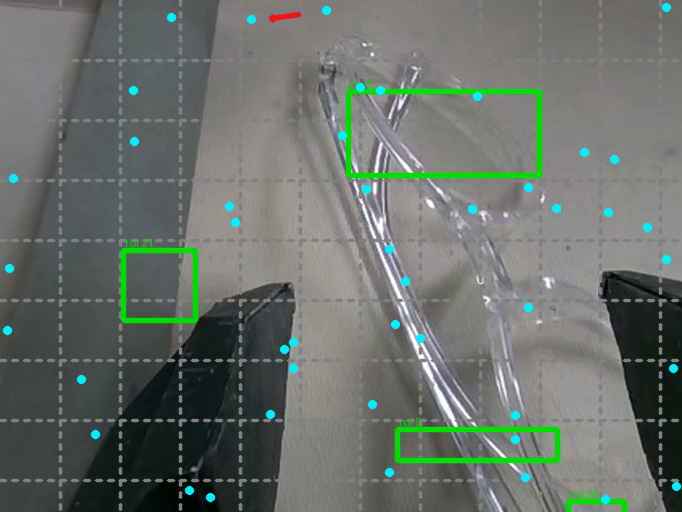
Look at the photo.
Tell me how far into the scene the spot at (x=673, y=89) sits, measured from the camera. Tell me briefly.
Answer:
Approximately 0.166 m.
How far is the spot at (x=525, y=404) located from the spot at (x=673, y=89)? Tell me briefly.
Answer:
Straight line: 0.101 m.
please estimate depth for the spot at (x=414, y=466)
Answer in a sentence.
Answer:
The depth is 0.124 m.
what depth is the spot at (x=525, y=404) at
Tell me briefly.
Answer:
0.126 m, roughly.
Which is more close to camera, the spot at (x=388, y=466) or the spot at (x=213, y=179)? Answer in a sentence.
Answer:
The spot at (x=388, y=466) is closer to the camera.
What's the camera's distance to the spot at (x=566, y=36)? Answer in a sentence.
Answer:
It's roughly 0.176 m from the lens.
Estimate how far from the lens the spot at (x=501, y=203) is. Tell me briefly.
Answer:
About 0.148 m from the camera.
